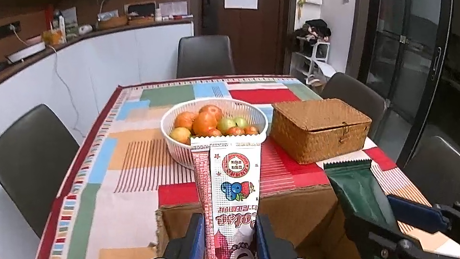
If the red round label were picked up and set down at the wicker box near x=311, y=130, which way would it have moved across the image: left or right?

Right

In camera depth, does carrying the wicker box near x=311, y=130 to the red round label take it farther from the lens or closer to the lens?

Closer

